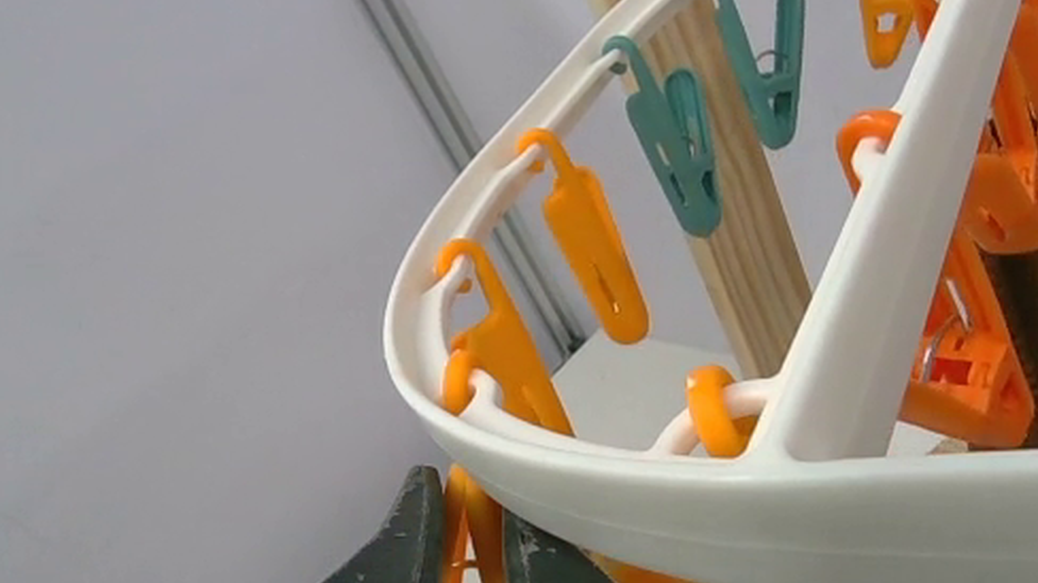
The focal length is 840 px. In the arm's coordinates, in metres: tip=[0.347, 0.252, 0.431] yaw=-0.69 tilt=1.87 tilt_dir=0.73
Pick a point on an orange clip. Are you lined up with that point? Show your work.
Orange clip: pixel (486, 567)
Where the gripper would land if it went straight down: (481, 486)
Offset right in the picture ≈ -0.002 m
Offset up in the picture ≈ -0.013 m
Picture right, in the arm's axes = (cos(yaw), sin(yaw)) = (cos(-0.69), sin(-0.69)) = (0.771, -0.637)
Picture up, in the arm's axes = (-sin(yaw), cos(yaw)) = (0.637, 0.771)
Move = offset right · picture right + offset up · picture up = -0.002 · (0.771, -0.637) + (-0.013) · (0.637, 0.771) = (-0.010, -0.009) m
Target = tip + move = (0.347, 0.252) + (-0.010, -0.009) = (0.337, 0.243) m
Length of the move = √((-0.010)² + (-0.009)²) = 0.013 m
Lined up (within 0.02 m)? 0.013 < 0.02, so yes
